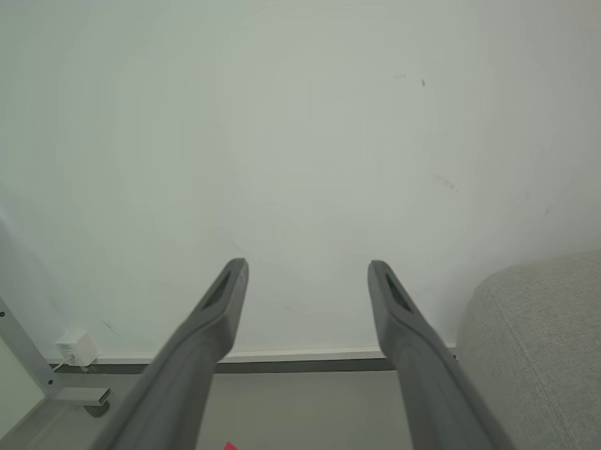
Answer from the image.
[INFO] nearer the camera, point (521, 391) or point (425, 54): Point (521, 391).
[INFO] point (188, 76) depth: 22 in.
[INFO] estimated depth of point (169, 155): 25 in.
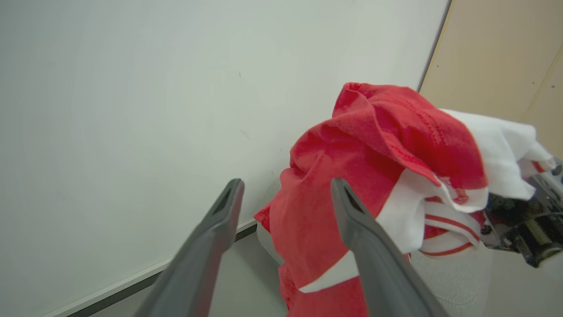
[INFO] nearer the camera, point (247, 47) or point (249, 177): Point (247, 47).
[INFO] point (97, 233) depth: 19 in.
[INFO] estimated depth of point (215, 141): 24 in.
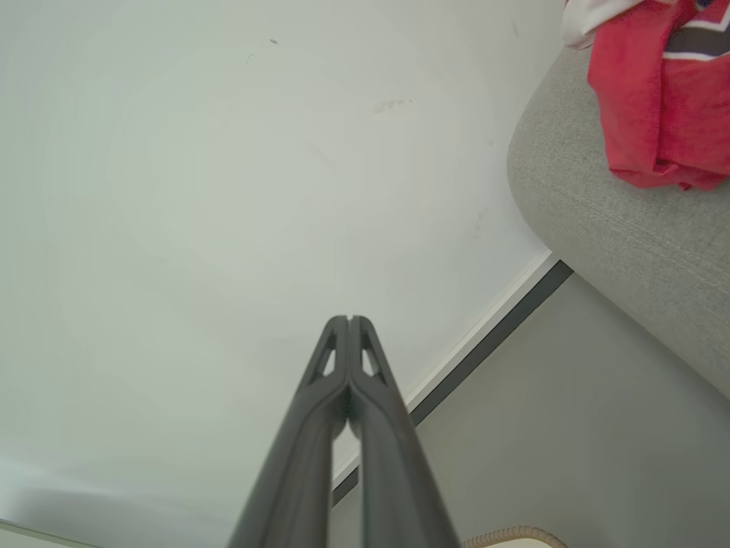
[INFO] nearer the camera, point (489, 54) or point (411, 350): Point (489, 54).
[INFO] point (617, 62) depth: 7 in.
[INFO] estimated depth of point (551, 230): 14 in.
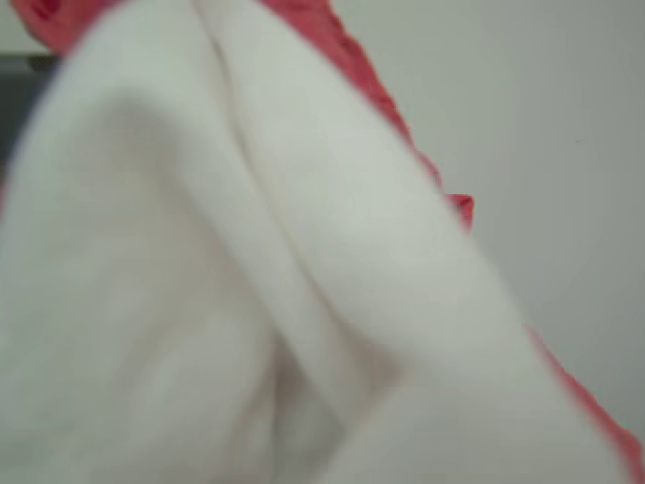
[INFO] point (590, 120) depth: 16 in.
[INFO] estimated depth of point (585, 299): 17 in.
